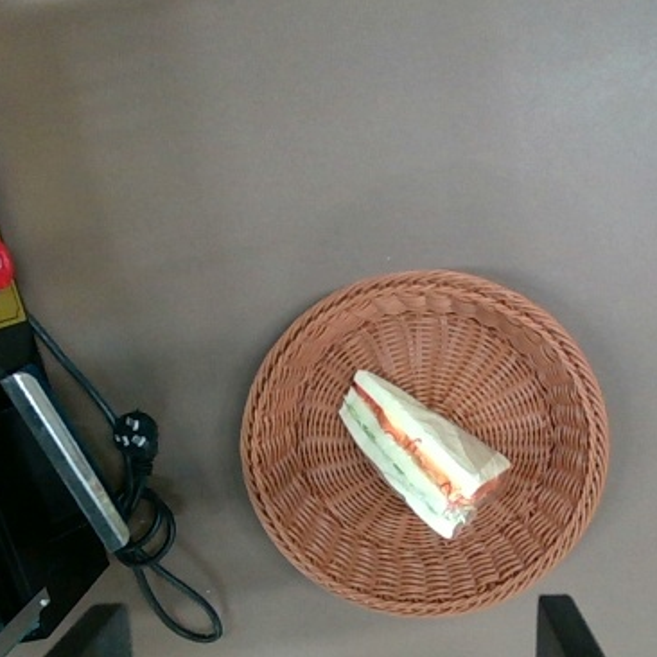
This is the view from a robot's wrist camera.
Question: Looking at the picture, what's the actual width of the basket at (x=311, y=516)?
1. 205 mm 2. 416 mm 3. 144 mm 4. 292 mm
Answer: 4.

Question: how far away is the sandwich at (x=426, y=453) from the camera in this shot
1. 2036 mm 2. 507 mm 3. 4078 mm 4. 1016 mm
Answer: 2.

